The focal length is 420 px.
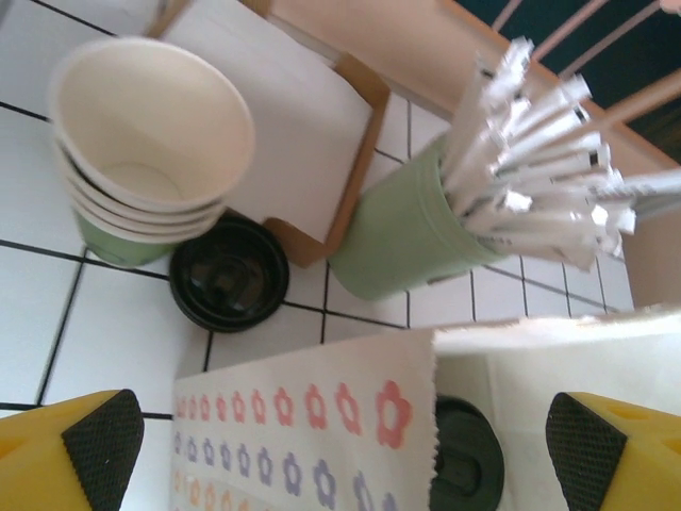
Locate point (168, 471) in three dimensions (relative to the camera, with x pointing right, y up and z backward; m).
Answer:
(-0.118, -0.148, -0.289)

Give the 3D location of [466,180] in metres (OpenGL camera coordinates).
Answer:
(0.081, 0.049, -0.266)

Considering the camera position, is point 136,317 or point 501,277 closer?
point 136,317

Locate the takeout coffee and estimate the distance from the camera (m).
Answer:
[468, 457], 0.263 m

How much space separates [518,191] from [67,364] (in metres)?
0.338

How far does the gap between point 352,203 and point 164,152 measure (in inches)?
6.48

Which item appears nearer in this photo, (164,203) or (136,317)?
(164,203)

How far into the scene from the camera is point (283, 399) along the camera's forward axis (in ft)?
0.501

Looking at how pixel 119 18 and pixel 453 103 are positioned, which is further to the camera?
pixel 453 103

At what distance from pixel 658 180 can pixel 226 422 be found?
29.9 centimetres

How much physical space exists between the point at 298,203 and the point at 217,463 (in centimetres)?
22.6

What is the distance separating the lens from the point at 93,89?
19.8cm

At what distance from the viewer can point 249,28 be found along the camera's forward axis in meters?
0.399

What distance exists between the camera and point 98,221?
0.706 ft

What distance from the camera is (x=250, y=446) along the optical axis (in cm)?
17.8

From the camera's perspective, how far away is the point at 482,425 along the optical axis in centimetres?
27.3

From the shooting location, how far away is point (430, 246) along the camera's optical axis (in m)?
0.311

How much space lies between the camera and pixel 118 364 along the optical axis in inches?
11.49
